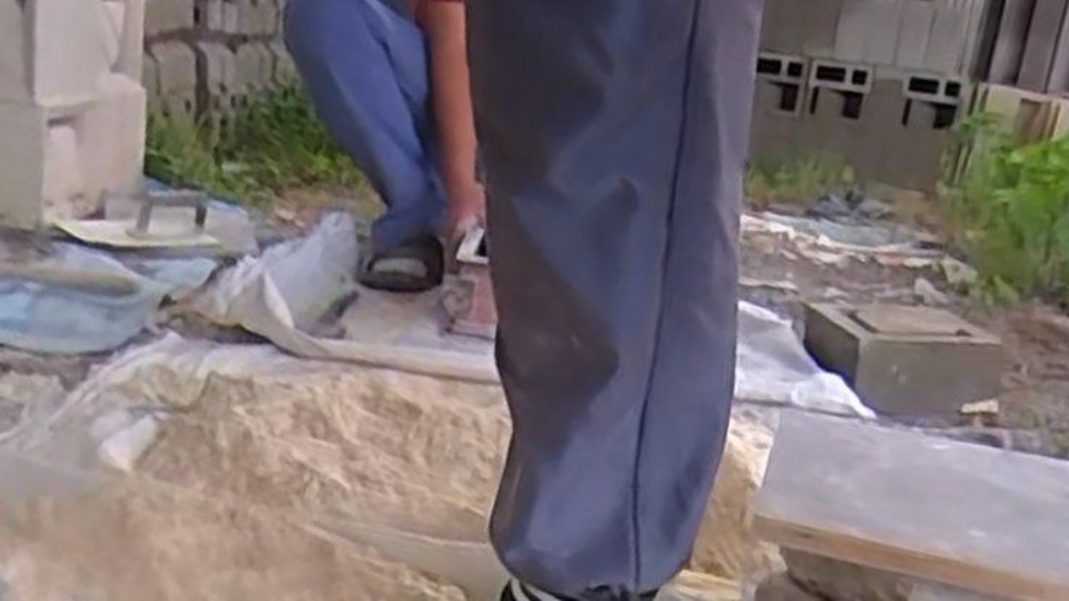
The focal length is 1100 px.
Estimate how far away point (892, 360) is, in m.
1.45
